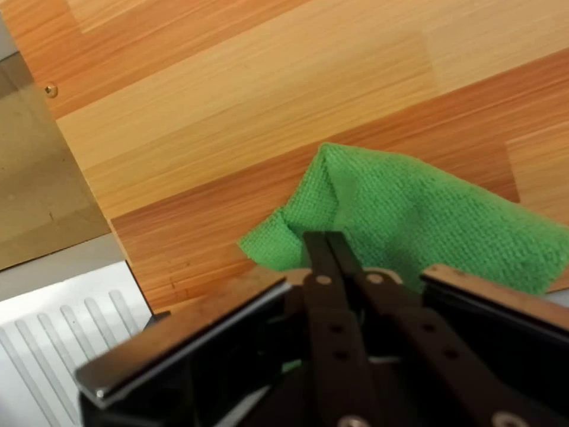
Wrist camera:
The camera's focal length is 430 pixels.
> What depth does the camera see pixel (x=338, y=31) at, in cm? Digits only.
19.1
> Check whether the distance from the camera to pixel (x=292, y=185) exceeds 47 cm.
No
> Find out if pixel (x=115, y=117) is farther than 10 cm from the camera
Yes
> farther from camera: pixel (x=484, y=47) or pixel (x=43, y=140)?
pixel (x=43, y=140)
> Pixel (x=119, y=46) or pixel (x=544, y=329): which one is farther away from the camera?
pixel (x=119, y=46)
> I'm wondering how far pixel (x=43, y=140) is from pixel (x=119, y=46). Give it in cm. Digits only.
15.0
